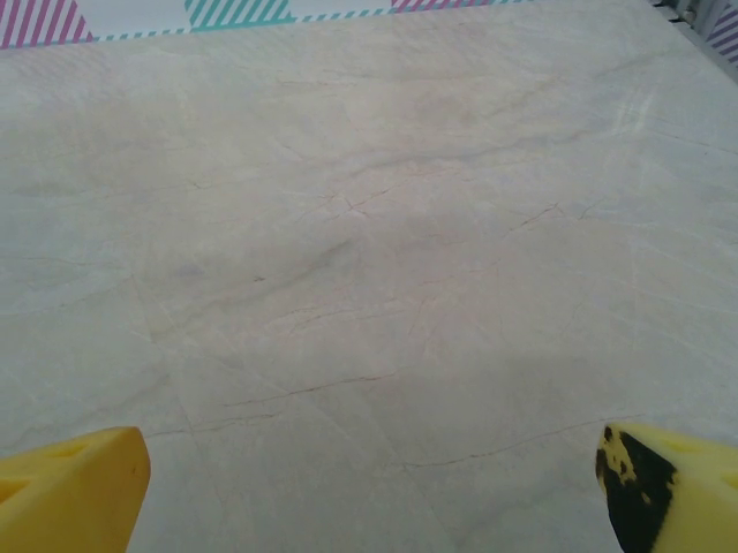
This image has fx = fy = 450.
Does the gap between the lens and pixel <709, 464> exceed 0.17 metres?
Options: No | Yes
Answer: No
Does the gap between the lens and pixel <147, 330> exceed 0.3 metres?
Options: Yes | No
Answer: No
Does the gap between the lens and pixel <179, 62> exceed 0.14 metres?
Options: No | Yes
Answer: Yes
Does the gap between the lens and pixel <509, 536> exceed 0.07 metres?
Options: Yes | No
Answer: Yes
